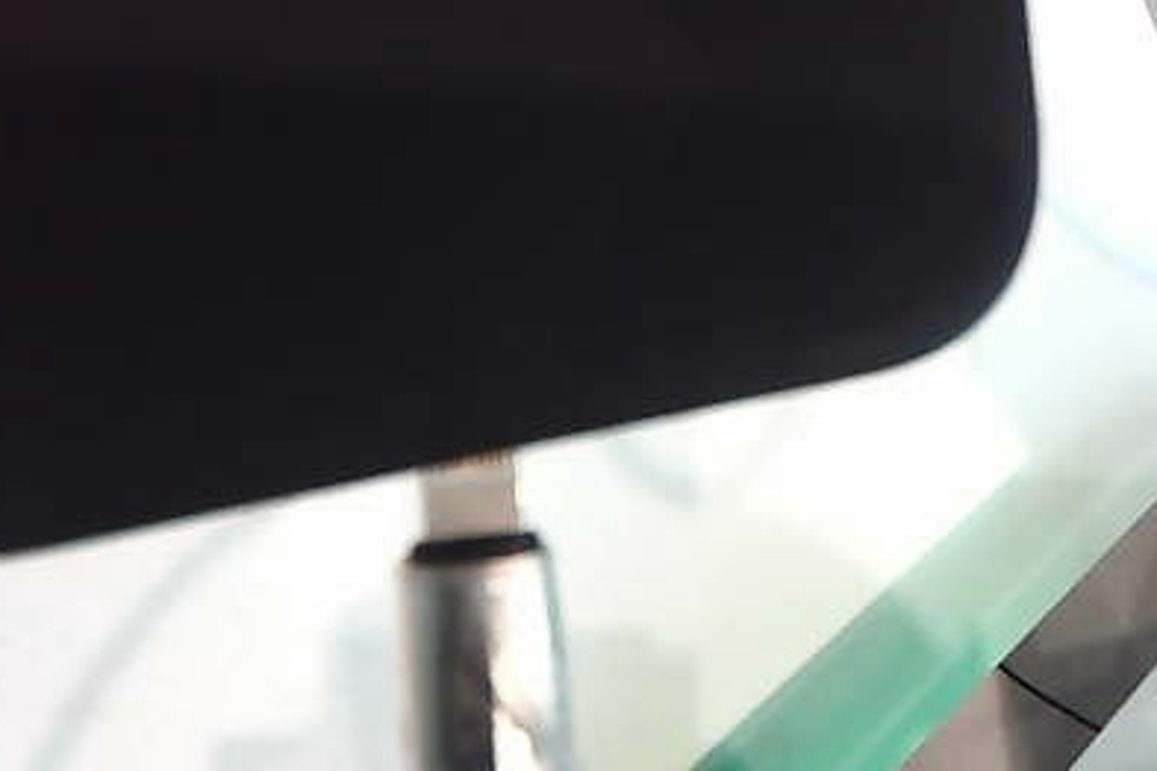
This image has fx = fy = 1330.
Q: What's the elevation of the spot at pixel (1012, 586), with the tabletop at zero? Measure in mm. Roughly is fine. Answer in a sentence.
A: Relative to the tabletop, the height of the spot at pixel (1012, 586) is 0 mm.
